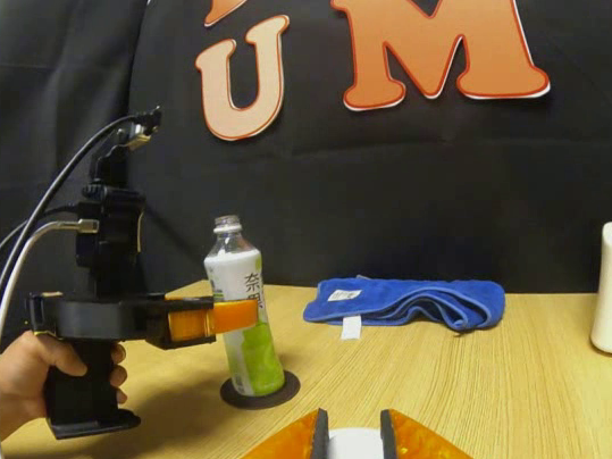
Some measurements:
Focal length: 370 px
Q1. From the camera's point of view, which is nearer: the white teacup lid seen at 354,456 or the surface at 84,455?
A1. white teacup lid seen at 354,456

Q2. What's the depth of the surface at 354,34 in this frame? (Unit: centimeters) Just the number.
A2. 57.5

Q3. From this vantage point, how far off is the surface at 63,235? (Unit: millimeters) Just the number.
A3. 782

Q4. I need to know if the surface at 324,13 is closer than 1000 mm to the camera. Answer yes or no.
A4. Yes.

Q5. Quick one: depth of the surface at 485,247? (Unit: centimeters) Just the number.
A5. 54.7

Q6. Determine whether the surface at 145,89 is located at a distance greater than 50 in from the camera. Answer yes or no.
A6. No.

